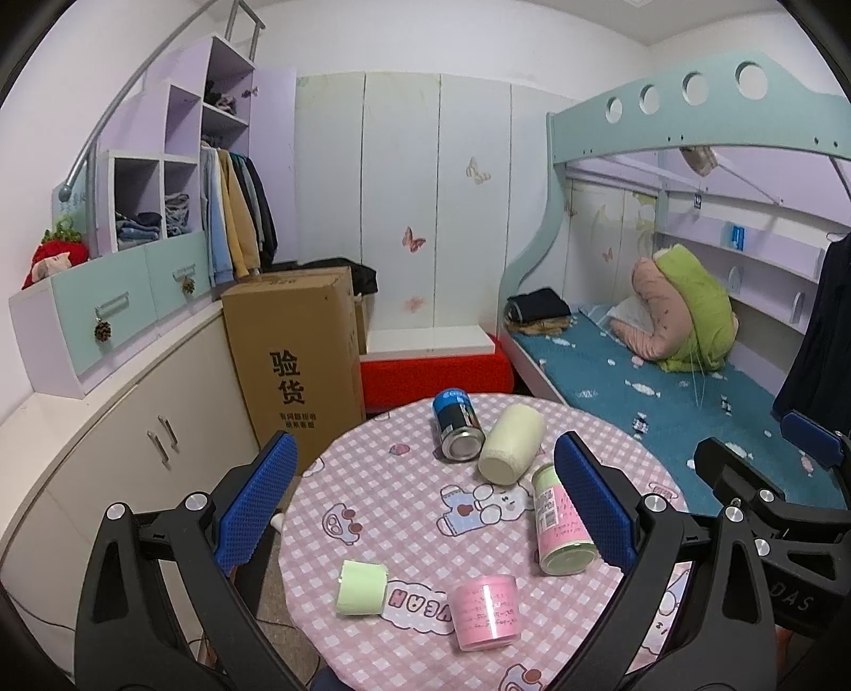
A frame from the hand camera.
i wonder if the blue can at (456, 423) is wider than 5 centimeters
Yes.

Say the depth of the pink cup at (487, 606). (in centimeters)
Around 20.6 centimeters.

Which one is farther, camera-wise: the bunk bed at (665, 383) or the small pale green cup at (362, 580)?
The farther one is the bunk bed.

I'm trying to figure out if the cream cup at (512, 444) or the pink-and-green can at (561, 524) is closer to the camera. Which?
That would be the pink-and-green can.

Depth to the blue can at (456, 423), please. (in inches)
Its depth is about 17.8 inches.

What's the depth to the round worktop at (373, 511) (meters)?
0.375 meters, roughly.

